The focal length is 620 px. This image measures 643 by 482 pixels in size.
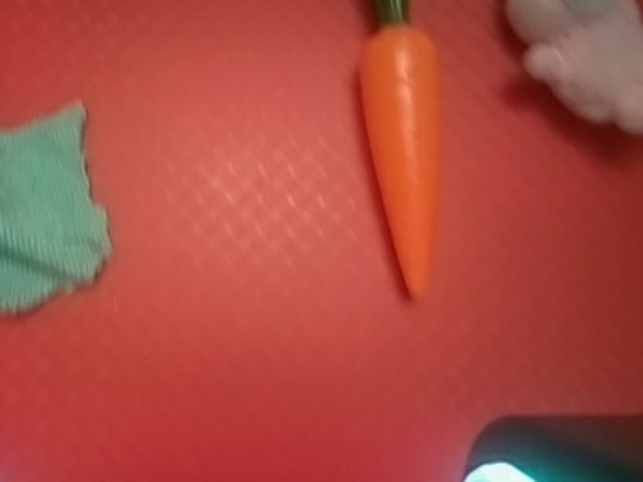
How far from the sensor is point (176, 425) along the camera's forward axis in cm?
22.3

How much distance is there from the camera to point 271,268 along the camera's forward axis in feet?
0.77

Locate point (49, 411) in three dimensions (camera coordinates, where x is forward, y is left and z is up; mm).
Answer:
(217, 101, -65)

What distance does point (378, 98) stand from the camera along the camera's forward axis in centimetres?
22.9

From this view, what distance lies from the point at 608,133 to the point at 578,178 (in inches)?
0.91

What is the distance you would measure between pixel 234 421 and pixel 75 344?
0.07 m

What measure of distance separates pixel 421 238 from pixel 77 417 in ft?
0.47

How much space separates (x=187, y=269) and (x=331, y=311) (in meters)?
0.06

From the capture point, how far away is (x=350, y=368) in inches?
9.22

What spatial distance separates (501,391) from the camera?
0.24 m

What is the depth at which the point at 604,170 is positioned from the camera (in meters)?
0.26

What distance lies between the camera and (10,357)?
21.7 cm

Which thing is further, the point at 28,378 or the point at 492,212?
the point at 492,212

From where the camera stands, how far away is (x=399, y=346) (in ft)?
0.78

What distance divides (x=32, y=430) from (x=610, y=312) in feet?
0.74

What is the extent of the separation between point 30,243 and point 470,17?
0.638ft

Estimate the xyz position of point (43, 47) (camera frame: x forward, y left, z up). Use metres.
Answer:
(0.234, 0.110, 0.079)

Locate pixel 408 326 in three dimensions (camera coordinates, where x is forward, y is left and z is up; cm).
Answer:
(23.9, -3.3, -3.2)

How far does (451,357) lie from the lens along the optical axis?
0.24 metres
